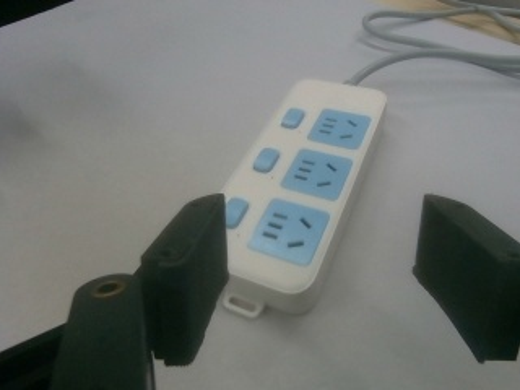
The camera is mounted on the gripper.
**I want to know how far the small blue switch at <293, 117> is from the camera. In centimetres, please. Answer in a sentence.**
The distance between the lens and the small blue switch at <293, 117> is 23.9 centimetres.

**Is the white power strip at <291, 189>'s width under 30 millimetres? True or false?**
False.

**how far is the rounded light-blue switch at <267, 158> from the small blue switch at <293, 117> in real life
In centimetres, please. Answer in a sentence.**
The 3D distance between the small blue switch at <293, 117> and the rounded light-blue switch at <267, 158> comes to 4.1 centimetres.

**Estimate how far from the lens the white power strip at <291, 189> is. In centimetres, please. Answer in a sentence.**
Measured from the camera, the white power strip at <291, 189> is 20.1 centimetres away.

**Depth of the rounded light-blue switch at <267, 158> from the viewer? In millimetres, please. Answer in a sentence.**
The camera sees the rounded light-blue switch at <267, 158> at a depth of 216 millimetres.

